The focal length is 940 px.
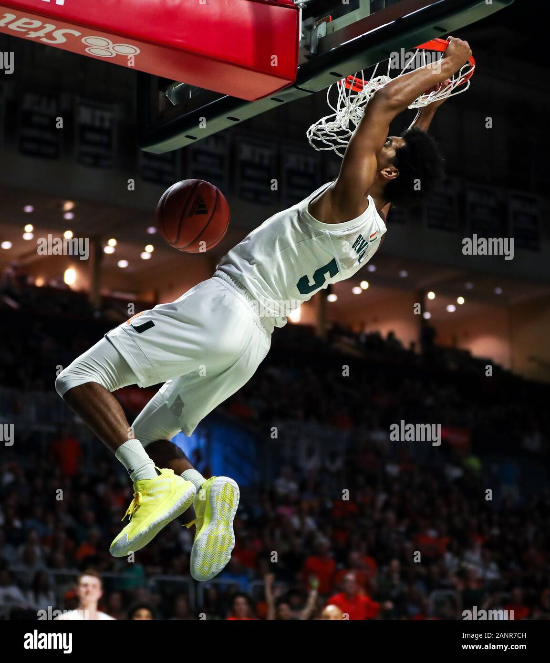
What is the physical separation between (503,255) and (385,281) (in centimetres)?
296

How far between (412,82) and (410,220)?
639 inches

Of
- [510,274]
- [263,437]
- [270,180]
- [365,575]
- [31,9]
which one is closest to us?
[31,9]

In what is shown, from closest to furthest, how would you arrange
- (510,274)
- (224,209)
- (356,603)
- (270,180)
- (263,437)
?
1. (224,209)
2. (356,603)
3. (263,437)
4. (270,180)
5. (510,274)

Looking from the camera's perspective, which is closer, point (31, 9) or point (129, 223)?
point (31, 9)

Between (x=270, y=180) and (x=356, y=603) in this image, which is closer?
(x=356, y=603)

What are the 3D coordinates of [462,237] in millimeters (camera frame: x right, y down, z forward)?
(4015, -2018, 20109)

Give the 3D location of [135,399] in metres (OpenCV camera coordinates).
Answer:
(-2.17, 1.06, 14.59)

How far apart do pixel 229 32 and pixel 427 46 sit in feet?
3.33

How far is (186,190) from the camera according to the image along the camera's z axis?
4191 millimetres

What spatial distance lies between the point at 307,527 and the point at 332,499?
1.38 m

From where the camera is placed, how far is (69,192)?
16.5m

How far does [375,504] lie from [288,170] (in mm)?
6749

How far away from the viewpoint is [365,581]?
36.0ft

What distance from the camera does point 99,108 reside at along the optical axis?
53.3 feet

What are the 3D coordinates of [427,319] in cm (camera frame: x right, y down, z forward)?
(400, -31, 2459)

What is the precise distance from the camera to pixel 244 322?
4000 mm

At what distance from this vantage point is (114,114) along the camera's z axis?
16406mm

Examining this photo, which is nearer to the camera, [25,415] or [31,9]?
[31,9]

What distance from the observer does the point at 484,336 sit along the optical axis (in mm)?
24625

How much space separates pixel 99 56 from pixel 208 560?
2153 mm

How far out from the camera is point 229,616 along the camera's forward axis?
867 cm

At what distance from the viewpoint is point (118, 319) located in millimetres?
16812
